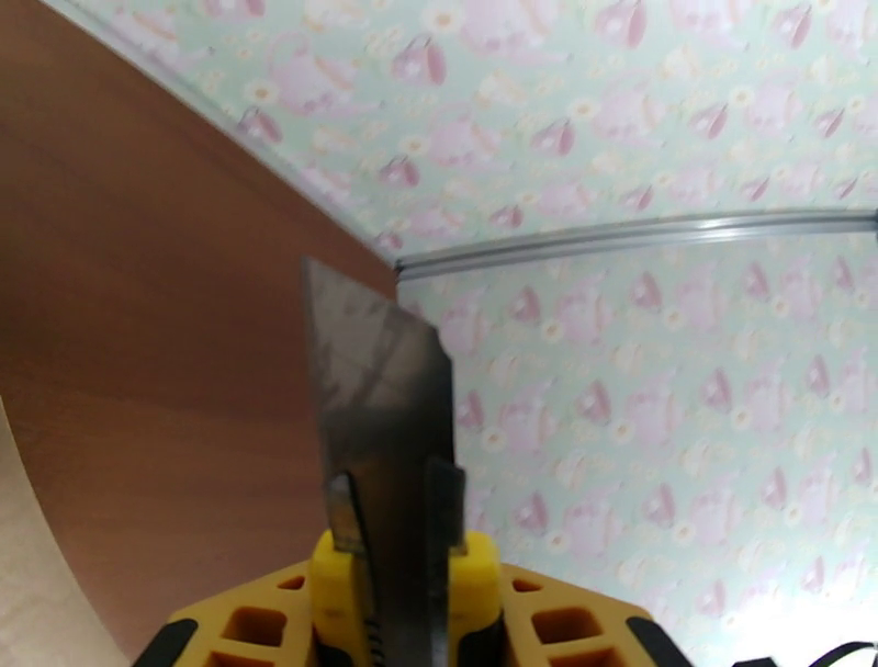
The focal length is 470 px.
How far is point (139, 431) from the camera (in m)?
0.30
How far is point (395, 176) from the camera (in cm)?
57.0
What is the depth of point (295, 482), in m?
0.47
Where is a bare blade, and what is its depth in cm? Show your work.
Location: (379, 362)
Opposite edges: (323, 465), (452, 455)
Apparent size = √((452 − 323)² + (465 − 455)²) = 129 px
Real size ≈ 1.9 cm
Distance = focal length × real size ÷ apparent size = 470 × 1.9 ÷ 129 = 6.9 cm
